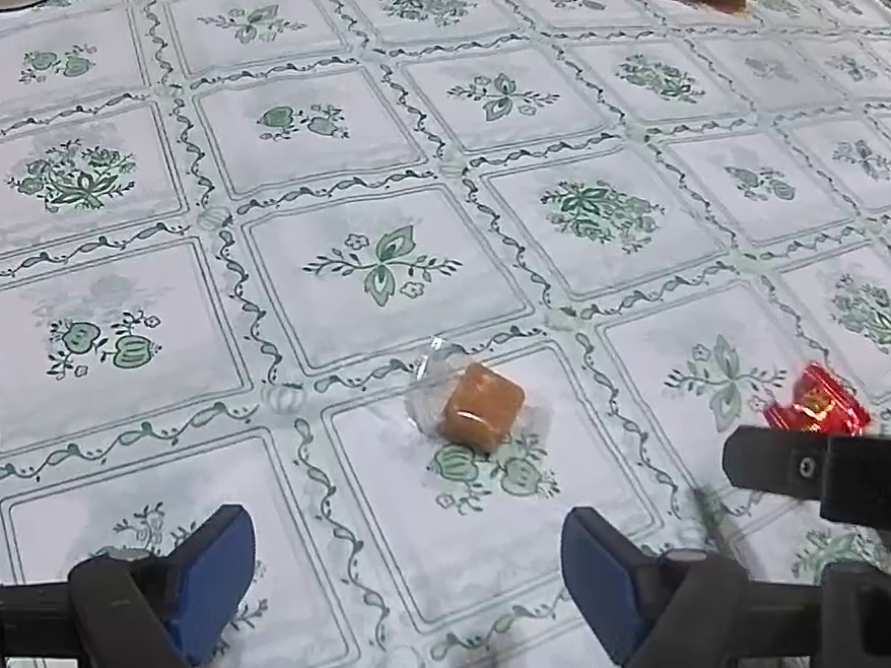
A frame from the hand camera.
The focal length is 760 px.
I'm curious how wide the small brown sweet at [483, 405] is.
Answer:
Around 2.1 cm, I'd say.
Need depth of the small brown sweet at [483, 405] from the camera.
Answer:
The depth is 22.5 cm.
